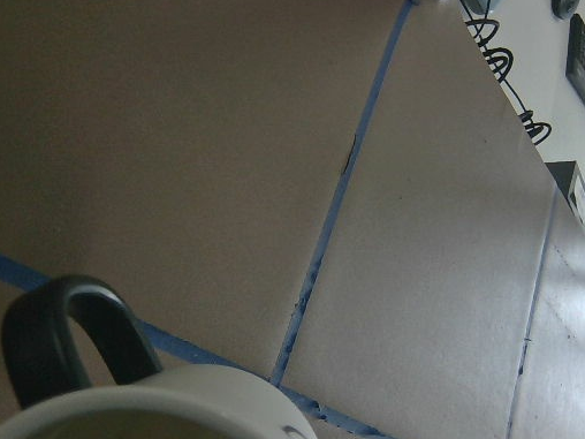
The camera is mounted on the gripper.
How much distance separates the camera from the spot at pixel (213, 358)?
(A) 31.2 centimeters (B) 16.8 centimeters (C) 57.8 centimeters (D) 9.0 centimeters
A

How far does the camera sit from the spot at pixel (188, 395)?
(A) 7.0 centimeters (B) 3.7 centimeters (C) 13.4 centimeters
C

Tell me the distance from the viewpoint to the spot at pixel (51, 145).
(A) 13.6 centimeters (B) 24.5 centimeters
B

Please tell me the depth of the spot at pixel (111, 158) as seen from the camera.
(A) 42.5 centimeters (B) 26.6 centimeters
B

